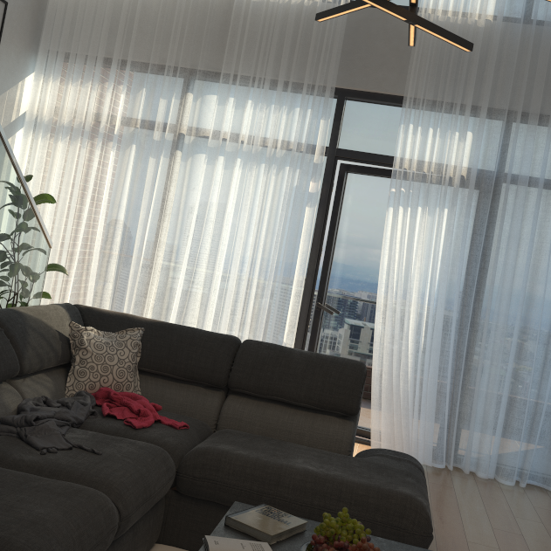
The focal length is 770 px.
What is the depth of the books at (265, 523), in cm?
251.9
